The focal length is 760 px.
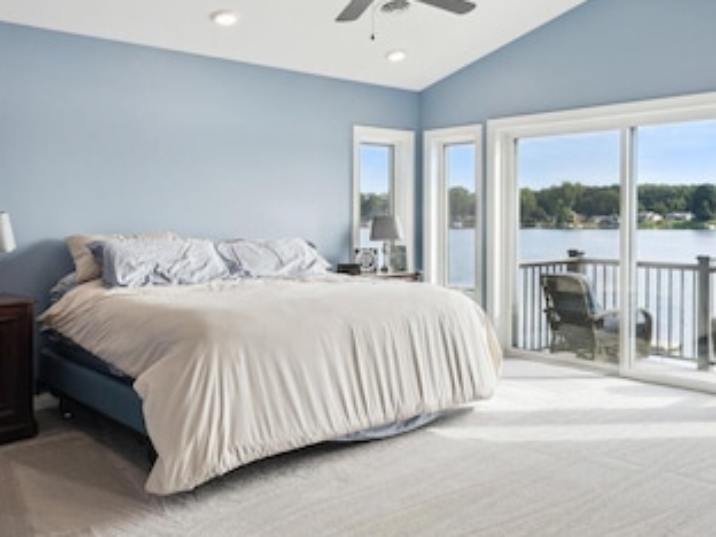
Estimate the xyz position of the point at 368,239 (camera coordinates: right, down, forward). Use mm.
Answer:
(109, -268, 6917)

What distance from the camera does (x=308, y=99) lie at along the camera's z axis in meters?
6.51

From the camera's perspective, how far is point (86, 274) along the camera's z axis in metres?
5.02

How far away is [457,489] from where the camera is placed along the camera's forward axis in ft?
11.5

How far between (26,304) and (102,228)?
1.10 m

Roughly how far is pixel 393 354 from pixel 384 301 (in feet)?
0.98

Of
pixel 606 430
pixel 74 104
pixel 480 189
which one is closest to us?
pixel 606 430

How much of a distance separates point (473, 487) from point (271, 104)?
152 inches

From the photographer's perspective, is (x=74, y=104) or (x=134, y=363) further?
(x=74, y=104)

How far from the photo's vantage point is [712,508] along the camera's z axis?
3165 mm

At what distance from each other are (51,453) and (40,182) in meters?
1.85

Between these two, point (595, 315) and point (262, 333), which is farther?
point (595, 315)

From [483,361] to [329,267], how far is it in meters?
2.06

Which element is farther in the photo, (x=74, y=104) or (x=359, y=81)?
(x=359, y=81)

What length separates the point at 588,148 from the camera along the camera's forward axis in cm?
583

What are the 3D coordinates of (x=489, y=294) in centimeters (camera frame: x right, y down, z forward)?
(118, 23, 667)

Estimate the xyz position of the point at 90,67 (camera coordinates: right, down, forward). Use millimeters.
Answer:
(-1823, -1390, 5341)

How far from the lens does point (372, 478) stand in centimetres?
368

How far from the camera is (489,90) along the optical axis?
648 cm

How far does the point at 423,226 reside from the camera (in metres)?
7.18

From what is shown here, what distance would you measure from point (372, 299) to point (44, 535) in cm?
192

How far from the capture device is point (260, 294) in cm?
432

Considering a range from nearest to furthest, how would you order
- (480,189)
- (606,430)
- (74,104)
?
(606,430)
(74,104)
(480,189)
